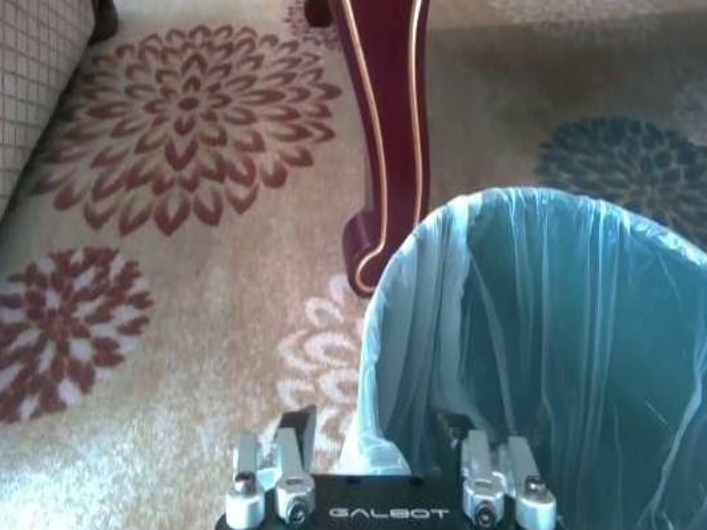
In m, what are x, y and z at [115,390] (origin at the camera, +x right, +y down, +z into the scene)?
(-0.276, 0.109, 0.494)

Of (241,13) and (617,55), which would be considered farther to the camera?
(241,13)

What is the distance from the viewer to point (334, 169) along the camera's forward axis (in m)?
0.744

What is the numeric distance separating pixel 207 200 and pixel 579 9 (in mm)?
1055

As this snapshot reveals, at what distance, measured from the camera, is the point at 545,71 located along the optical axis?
962 mm

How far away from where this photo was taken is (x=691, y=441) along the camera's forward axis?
225 mm

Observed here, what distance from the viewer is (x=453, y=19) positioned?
112.3cm

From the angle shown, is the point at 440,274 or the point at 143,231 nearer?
the point at 440,274

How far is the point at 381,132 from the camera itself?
463mm

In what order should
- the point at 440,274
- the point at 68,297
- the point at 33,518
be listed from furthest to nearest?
the point at 68,297 → the point at 33,518 → the point at 440,274

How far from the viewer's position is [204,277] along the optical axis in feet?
1.972

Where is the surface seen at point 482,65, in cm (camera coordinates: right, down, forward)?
(28.8, -33.3, 97.2)

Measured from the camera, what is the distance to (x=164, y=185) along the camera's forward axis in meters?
0.716

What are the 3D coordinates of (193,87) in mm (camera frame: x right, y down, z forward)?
(-330, -275, 897)

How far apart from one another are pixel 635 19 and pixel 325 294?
106.9cm

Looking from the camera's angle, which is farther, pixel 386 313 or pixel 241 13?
pixel 241 13

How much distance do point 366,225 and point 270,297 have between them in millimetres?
149

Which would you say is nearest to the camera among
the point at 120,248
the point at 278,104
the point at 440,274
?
the point at 440,274

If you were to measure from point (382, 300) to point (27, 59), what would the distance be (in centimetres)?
73.3

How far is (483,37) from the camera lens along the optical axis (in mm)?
1059

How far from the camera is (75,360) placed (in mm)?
518

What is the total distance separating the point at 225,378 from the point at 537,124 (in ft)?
2.211

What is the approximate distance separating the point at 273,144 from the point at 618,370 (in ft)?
2.146
